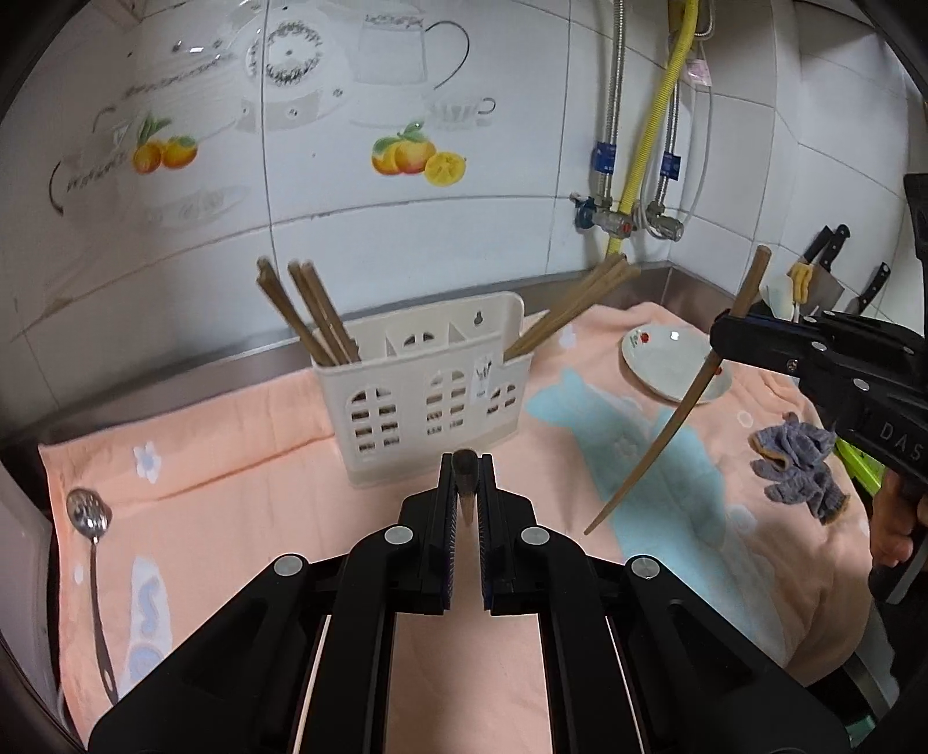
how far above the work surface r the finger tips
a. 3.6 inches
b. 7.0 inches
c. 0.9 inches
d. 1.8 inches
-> b
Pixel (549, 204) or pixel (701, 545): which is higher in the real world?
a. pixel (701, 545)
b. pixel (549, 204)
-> b
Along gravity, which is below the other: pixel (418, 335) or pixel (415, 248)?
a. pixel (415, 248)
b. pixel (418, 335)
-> b
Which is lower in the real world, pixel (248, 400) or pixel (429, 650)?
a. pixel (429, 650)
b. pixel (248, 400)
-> a
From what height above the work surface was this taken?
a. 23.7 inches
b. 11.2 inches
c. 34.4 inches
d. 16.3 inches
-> b
